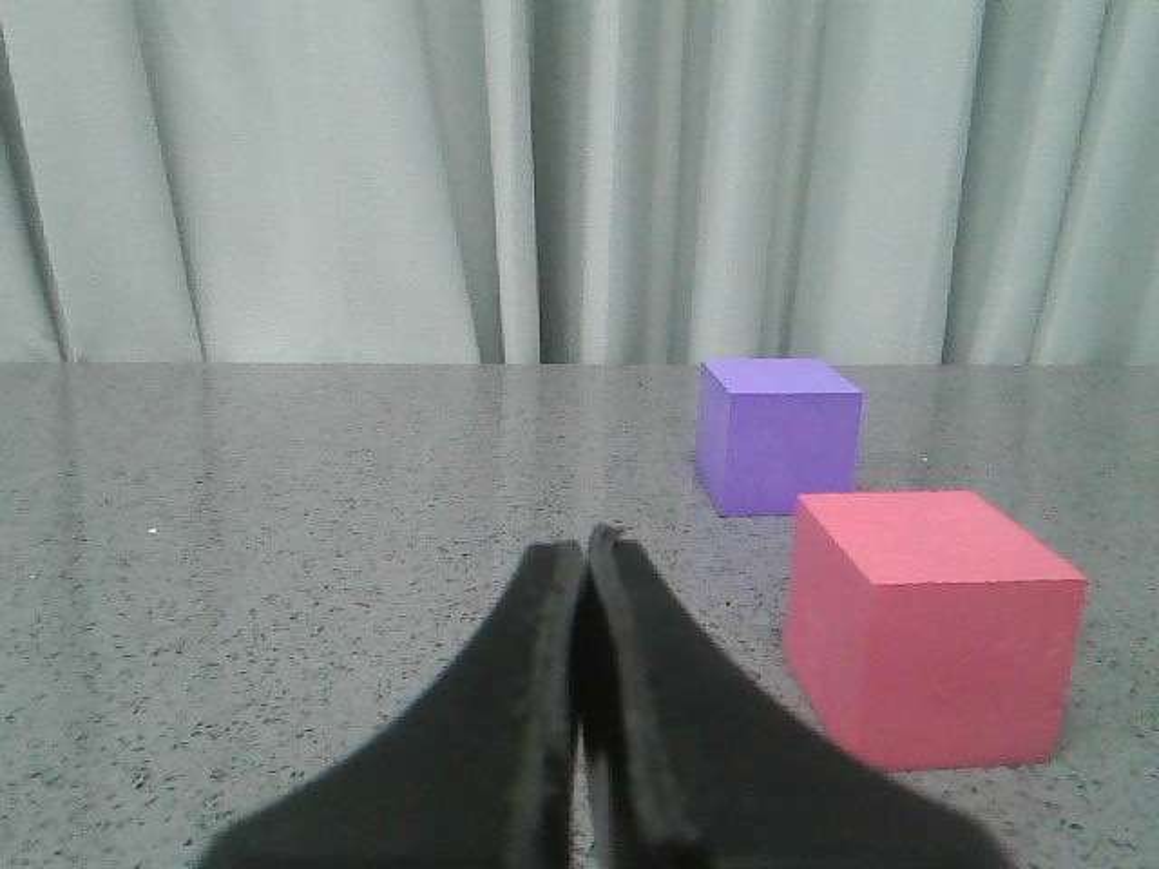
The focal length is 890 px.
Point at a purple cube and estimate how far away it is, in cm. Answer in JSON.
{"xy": [779, 429], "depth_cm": 39.8}
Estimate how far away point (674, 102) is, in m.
0.645
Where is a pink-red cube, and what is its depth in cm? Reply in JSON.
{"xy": [931, 632], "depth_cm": 23.7}
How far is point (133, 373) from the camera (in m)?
0.617
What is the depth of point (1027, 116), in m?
0.640
